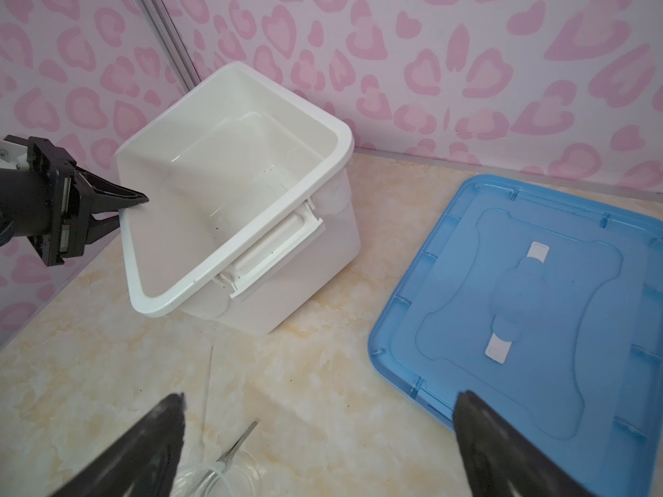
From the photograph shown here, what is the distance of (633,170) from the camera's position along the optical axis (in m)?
0.409

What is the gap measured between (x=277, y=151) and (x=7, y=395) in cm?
53.8

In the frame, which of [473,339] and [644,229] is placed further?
[644,229]

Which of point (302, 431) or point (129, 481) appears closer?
point (129, 481)

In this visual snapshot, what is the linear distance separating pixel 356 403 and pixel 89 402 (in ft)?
1.194

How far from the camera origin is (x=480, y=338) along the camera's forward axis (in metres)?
0.322

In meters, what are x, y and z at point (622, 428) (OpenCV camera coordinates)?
(0.259, 0.151, 0.261)

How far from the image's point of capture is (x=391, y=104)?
0.497 metres

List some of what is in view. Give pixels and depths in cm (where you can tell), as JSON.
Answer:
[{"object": "flat blue lid", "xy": [611, 240], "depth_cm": 36.1}, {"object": "beaker", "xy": [219, 477]}]

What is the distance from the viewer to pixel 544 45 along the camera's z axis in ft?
1.174

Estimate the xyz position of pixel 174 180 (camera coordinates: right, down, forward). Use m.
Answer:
(-0.253, -0.101, 0.434)

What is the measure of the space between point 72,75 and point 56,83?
3.2 cm

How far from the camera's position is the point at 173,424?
0.275ft

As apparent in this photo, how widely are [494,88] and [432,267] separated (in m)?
0.260

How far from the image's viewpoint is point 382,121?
53.1cm

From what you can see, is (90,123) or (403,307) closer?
(403,307)

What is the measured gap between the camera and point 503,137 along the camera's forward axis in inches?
17.89

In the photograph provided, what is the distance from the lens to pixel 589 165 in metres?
0.429
